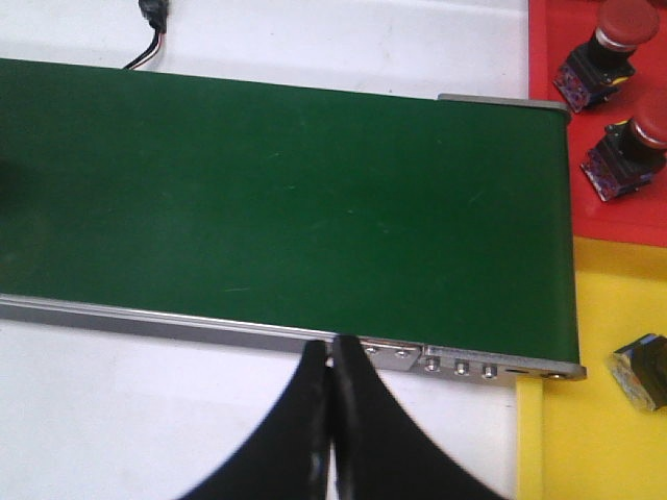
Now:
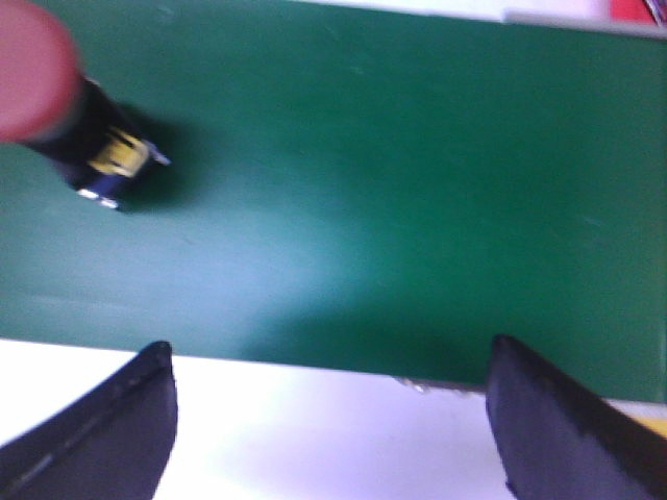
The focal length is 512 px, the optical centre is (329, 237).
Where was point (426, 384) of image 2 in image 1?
[379, 342]
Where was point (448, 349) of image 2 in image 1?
[396, 316]
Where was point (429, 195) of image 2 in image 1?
[384, 210]
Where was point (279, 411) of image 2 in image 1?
[275, 394]
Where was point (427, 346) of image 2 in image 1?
[380, 314]
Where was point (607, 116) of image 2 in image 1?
[514, 158]
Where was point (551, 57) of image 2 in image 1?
[473, 121]
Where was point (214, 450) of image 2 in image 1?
[221, 423]
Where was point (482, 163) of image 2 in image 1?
[422, 189]
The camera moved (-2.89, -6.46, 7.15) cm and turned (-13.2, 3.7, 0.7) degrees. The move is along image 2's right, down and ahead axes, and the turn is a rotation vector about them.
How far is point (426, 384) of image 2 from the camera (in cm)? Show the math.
Same point in image 1: (379, 342)
Lens distortion: small
With the camera's turn undone = (379, 342) rotated by (13.2, -3.7, -0.7) degrees = (346, 222)
Parallax in y = 222 - 384 = -162 px
Pixels from centre = 222 - 237 = -15 px
Depth = (focal length * move down - pixels from centre * move ahead) / parallax = (512 * (-6.46) - (-15) * 7.15) / (-162) = (-3307.52 - (-107.25)) / (-162) = -3200.27 / (-162) = 19.8 cm
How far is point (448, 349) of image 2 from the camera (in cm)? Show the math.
Same point in image 1: (396, 316)
Lens distortion: small
With the camera's turn undone = (396, 316) rotated by (13.2, -3.7, -0.7) degrees = (362, 197)
Parallax in y = 197 - 349 = -152 px
Pixels from centre = 197 - 237 = -40 px
Depth = (focal length * move down - pixels from centre * move ahead) / parallax = (512 * (-6.46) - (-40) * 7.15) / (-152) = (-3307.52 - (-286)) / (-152) = -3021.52 / (-152) = 19.9 cm
